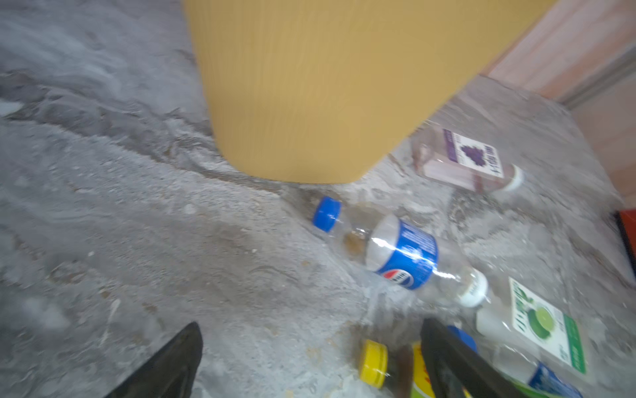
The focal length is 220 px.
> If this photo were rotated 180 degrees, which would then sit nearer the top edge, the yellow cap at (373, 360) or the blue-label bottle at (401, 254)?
the yellow cap
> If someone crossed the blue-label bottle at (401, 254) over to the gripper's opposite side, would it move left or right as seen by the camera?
left
